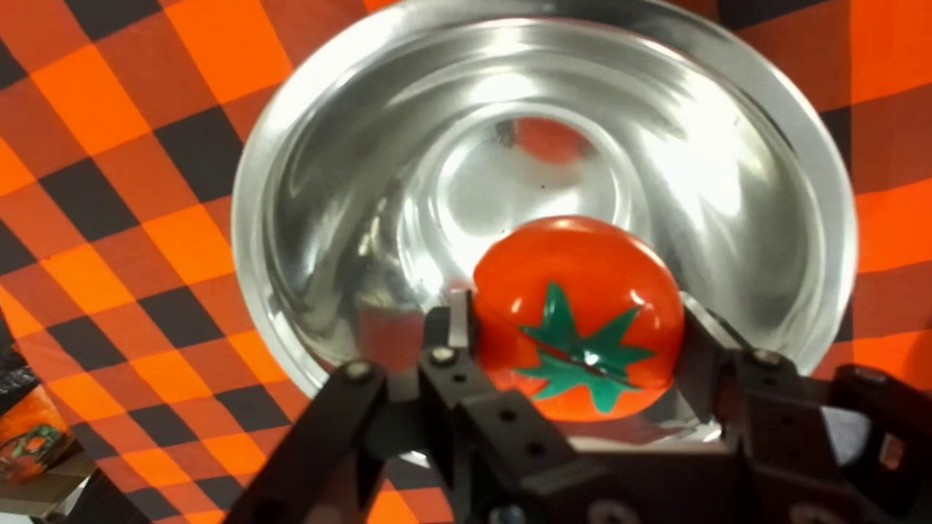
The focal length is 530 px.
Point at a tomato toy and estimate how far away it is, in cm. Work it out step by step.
Position in the image: (577, 306)
Edges: (572, 216), (585, 420)
Size in the image = √((585 − 572)² + (420 − 216)²) = 204 px
Actual size ≈ 5.6 cm
Depth = focal length × actual size ÷ size in the image = 530 × 5.6 ÷ 204 = 14.5 cm
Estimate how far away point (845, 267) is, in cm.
16.6
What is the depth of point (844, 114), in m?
0.21
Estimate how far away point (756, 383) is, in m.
0.11
